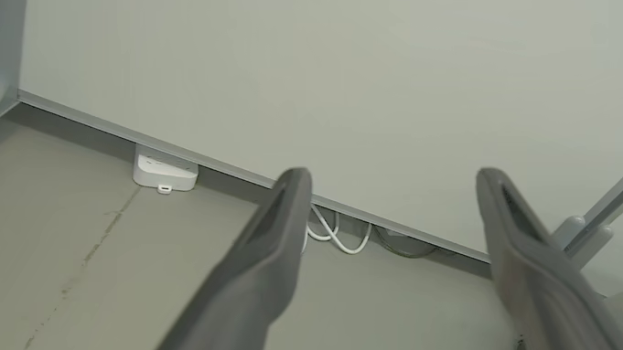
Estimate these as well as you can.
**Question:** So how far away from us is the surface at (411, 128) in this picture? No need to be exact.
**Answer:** Approx. 27 inches.

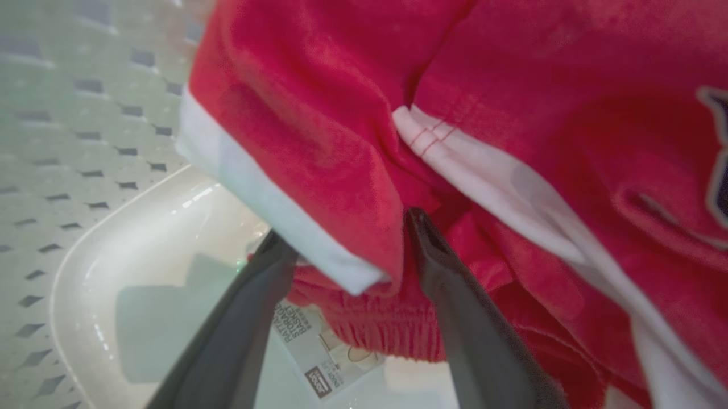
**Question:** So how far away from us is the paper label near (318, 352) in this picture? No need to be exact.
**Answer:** Approx. 5 inches.

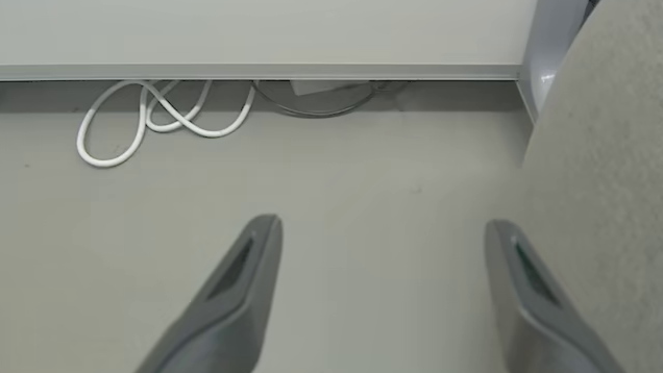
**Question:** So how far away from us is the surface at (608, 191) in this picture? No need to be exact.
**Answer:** Approx. 8 inches.

